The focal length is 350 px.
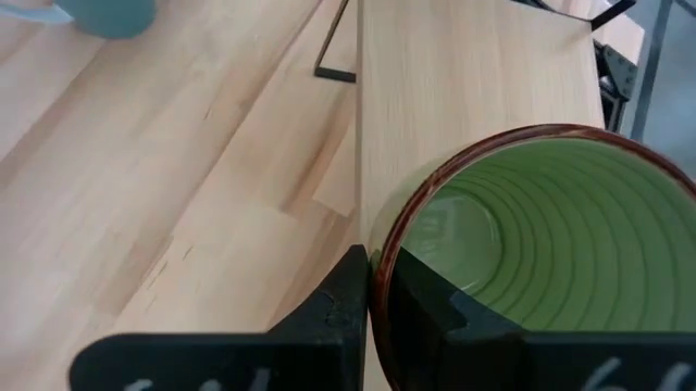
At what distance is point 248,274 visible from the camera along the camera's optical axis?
313 mm

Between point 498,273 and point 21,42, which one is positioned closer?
point 498,273

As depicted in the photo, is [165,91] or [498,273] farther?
[165,91]

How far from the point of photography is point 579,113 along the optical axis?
0.860 feet

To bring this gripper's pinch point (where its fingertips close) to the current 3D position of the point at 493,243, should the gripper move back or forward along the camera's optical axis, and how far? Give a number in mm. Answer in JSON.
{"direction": "forward", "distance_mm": 50}

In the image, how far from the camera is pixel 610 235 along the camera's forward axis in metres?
0.12

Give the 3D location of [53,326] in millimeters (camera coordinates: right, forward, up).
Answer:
(-221, 265, -98)

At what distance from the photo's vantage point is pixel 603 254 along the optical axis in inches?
4.92

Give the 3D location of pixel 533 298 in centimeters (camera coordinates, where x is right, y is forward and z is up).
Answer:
(7.7, 14.3, -4.1)

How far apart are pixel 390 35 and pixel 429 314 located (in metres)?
0.21

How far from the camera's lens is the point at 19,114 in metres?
0.29

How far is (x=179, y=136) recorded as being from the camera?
31.9 cm

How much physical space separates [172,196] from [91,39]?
160 mm

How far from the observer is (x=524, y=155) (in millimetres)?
117

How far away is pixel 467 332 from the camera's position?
57mm

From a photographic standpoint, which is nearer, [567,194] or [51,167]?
[567,194]

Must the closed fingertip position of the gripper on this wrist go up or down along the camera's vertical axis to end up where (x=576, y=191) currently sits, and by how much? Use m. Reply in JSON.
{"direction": "up", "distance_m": 0.021}

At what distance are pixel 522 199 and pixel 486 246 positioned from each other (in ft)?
0.10

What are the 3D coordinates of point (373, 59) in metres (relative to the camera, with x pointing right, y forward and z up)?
(0.018, 0.221, 0.087)

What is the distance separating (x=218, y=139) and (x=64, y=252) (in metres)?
0.15

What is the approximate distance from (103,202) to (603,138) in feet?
1.10

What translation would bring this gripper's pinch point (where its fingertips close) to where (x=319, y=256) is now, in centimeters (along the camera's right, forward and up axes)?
(-3.5, 22.5, -3.8)

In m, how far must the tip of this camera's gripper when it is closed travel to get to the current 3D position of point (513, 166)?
0.06

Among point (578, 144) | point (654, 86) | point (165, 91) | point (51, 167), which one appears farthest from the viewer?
point (654, 86)

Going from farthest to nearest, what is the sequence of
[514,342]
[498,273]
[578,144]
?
[498,273], [578,144], [514,342]

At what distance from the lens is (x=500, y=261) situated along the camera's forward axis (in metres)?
0.16

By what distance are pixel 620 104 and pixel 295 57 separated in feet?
1.40
